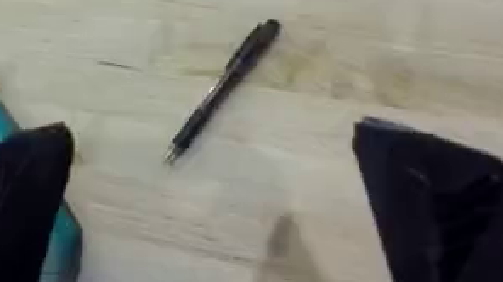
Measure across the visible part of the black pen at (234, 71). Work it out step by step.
Actual size ≈ 14.0 cm
Edge pixels: (165, 160), (274, 21)
Size in pixels = √((274 − 165)² + (160 − 21)²) = 177 px
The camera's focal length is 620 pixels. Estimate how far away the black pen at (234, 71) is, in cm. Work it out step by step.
Depth = focal length × actual size / size in pixels = 620 × 14.0 / 177 = 49.0 cm
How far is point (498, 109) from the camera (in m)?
0.45
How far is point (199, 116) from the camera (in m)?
0.49
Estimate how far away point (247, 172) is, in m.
0.47
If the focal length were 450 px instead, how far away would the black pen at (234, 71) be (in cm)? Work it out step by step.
Depth = focal length × actual size / size in pixels = 450 × 14.0 / 177 = 35.6 cm
